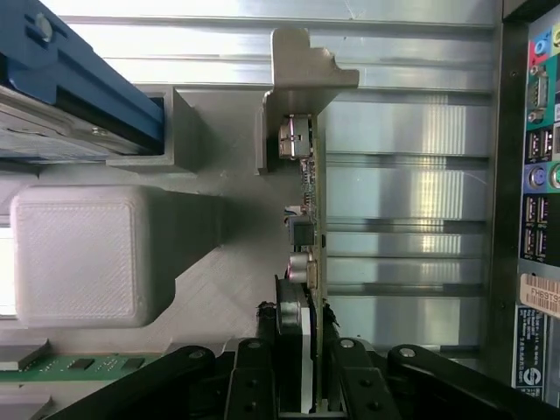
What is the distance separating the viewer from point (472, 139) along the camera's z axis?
210 millimetres

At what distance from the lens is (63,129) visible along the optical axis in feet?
0.373

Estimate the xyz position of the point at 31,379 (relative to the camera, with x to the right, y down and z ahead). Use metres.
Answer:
(-0.130, 0.087, 0.179)

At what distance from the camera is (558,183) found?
0.560ft

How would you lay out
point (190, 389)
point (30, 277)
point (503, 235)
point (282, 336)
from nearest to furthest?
point (30, 277), point (190, 389), point (282, 336), point (503, 235)

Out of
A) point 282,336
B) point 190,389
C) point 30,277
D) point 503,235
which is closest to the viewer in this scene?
point 30,277

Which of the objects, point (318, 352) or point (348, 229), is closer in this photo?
point (318, 352)

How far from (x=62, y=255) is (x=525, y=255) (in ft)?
0.722

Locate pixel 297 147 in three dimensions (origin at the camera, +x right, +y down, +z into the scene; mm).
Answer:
(7, -25, 128)

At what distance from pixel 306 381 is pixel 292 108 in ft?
0.312

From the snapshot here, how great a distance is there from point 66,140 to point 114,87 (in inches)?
1.20

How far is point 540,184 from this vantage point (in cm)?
18.2

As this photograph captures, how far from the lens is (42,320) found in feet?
0.217

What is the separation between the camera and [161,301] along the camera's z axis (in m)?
0.073

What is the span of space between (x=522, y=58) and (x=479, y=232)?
102 mm

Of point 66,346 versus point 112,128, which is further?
point 66,346

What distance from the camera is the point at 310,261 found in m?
0.138

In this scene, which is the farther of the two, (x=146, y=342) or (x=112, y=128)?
(x=146, y=342)

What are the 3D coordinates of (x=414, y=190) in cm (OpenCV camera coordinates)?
(8.3, -1.5, 21.2)

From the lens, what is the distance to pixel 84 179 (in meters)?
0.202

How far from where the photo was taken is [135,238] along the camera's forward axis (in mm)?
66

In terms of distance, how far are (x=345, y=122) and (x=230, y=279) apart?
0.387 feet
